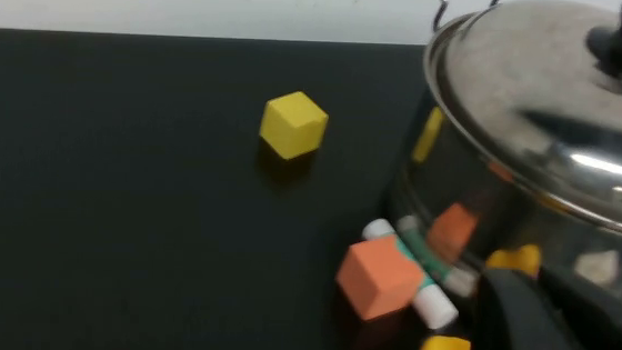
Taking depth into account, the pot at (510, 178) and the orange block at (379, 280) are 0.102 m apart.
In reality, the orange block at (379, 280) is 0.048 m wide.
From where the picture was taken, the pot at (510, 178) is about 0.386 m away.
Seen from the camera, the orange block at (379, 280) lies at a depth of 0.422 m.
